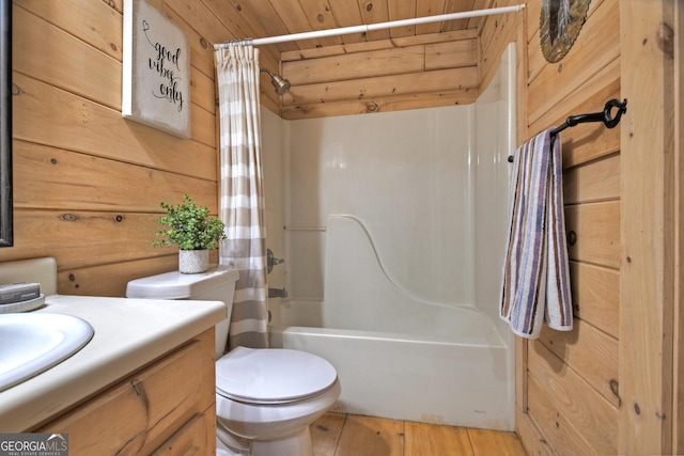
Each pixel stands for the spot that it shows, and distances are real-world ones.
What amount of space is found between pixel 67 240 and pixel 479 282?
2015 mm

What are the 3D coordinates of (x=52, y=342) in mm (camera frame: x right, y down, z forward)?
(-461, 182, 473)

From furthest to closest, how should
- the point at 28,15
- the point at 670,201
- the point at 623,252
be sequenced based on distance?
the point at 28,15 > the point at 623,252 > the point at 670,201

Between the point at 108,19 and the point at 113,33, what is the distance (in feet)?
0.13

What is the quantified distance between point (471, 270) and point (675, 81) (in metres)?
1.65

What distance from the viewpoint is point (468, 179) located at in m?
2.06

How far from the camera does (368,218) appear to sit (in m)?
2.21

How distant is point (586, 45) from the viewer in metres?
0.84

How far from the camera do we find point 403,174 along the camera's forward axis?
2162 mm

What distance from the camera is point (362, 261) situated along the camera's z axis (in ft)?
6.93

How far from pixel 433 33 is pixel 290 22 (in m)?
1.00

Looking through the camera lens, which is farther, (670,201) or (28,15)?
(28,15)

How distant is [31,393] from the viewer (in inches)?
12.8

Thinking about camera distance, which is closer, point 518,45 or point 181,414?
point 181,414

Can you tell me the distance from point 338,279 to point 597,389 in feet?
4.94

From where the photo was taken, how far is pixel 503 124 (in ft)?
4.72

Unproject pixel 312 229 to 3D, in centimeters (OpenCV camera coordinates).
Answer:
(-23, 1, 232)

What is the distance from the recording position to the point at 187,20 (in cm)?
139

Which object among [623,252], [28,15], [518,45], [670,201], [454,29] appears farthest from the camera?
[454,29]

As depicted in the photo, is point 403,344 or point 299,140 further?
point 299,140

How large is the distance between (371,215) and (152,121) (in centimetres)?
146

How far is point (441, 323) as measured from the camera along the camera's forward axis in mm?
1992

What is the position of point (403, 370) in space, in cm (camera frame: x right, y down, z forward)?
(30, 70, 147)
